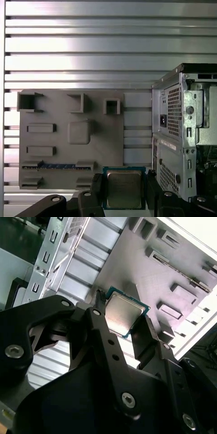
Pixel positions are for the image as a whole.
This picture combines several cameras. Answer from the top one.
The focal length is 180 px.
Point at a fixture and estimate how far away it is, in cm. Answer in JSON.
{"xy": [71, 136], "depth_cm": 23.7}
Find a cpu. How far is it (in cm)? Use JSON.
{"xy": [123, 188], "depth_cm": 15.2}
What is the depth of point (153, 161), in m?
0.368
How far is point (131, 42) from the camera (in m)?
0.387
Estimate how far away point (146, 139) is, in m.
0.384
